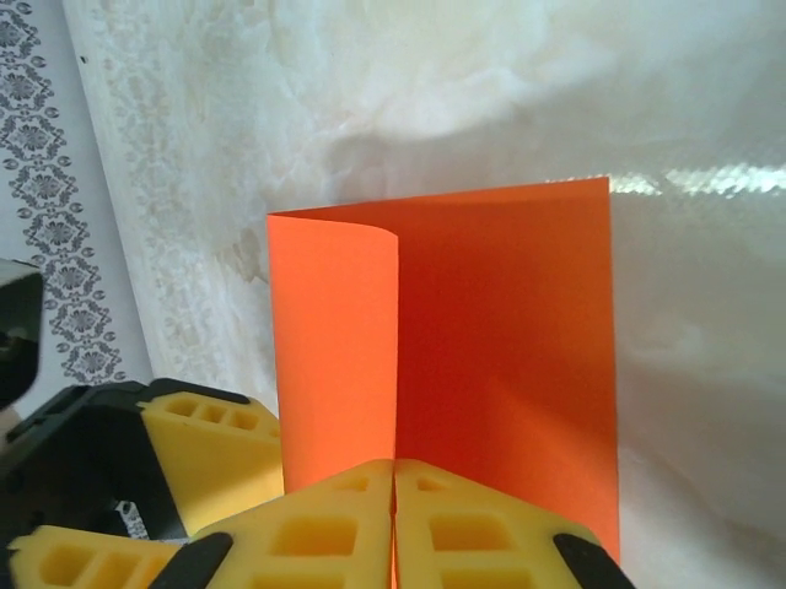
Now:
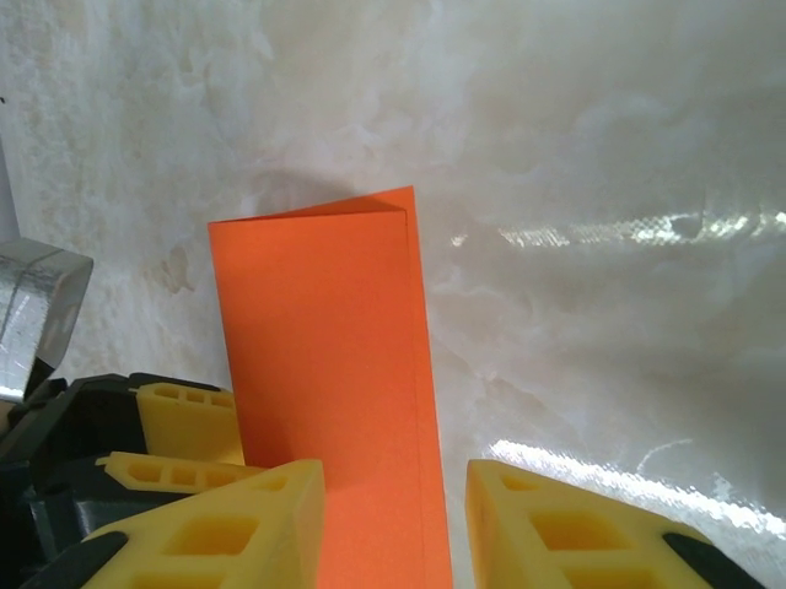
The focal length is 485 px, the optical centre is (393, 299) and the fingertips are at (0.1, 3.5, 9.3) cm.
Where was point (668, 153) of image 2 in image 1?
out of view
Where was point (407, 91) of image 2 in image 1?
[605, 2]
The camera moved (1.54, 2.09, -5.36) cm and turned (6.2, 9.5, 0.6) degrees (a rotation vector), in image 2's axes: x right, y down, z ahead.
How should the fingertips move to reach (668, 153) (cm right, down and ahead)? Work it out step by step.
Match in image 1: out of view, so can't triangulate
Depth ~ 9.2 cm
Right of the camera = (x - centre x) * depth / focal length = (668 - 393) * 9.2 / 485 = 5.2 cm
Down from the camera = (y - centre y) * depth / focal length = (153 - 299) * 9.2 / 485 = -2.8 cm
From the fingertips = (right, down, depth) - fingertips = (5.2, -2.8, 9.2) - (0.1, 3.5, 9.3) = (5.1, -6.3, -0.1) cm
Is that point where the fingertips would close? no
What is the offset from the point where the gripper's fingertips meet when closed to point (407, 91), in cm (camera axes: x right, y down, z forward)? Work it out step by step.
Match in image 1: (605, 2)
Lens distortion: small
Corrected for the turn = (605, 2) rotated by (-6.2, -9.5, -0.6) degrees = (504, 82)
Parallax in x = 504 - 407 = 97 px
Pixels from centre = 504 - 393 = 111 px
Depth = (focal length * move right - pixels from centre * move ahead) / parallax = (485 * 1.54 - 111 * (-5.36)) / 97 = (746.9 - (-594.96)) / 97 = 1341.86 / 97 = 13.8 cm
Right of the camera = (x - centre x) * depth / focal length = (407 - 393) * 13.8 / 485 = 0.4 cm
Down from the camera = (y - centre y) * depth / focal length = (91 - 299) * 13.8 / 485 = -5.9 cm
From the fingertips = (right, down, depth) - fingertips = (0.4, -5.9, 13.8) - (0.1, 3.5, 9.3) = (0.3, -9.4, 4.5) cm
Is that point where the fingertips would close? no
